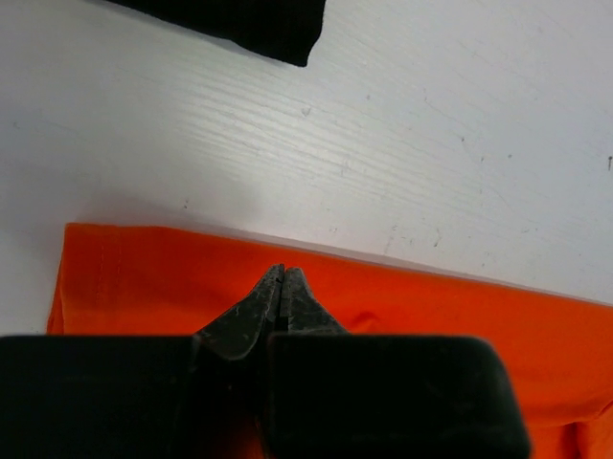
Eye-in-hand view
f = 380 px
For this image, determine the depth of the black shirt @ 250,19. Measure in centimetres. around 12.9cm
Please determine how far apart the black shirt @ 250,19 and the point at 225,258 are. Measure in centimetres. around 9.9cm
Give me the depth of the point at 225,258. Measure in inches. around 6.9in
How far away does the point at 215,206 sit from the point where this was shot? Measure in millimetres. around 171mm
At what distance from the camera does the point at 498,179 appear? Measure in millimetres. around 221mm
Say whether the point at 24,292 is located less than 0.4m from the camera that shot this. yes
